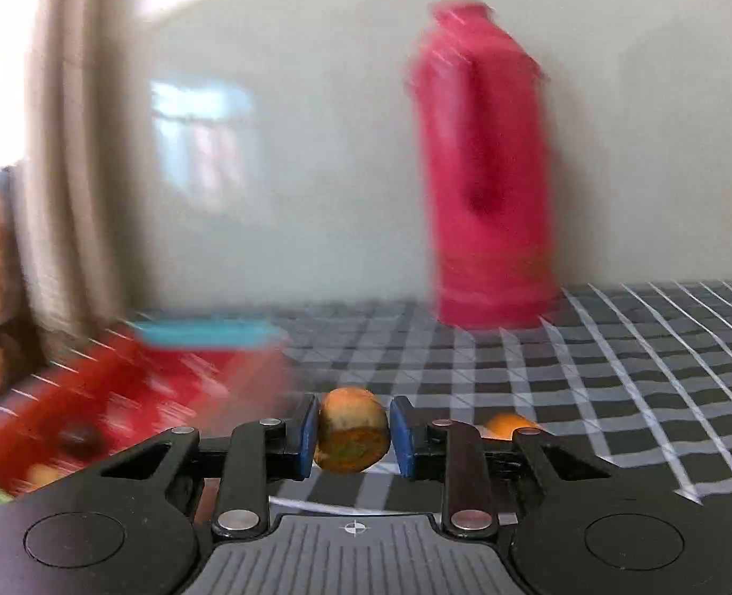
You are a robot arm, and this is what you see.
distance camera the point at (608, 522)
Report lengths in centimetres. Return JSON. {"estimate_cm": 4.9}
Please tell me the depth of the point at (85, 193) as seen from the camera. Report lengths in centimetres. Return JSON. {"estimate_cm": 54.2}
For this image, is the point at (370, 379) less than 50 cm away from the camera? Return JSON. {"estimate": true}
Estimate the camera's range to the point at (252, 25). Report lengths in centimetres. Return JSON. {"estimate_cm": 48.9}
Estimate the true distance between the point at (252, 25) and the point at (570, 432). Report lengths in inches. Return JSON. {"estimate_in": 25.4}
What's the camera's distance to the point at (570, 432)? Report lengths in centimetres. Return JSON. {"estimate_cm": 22.1}
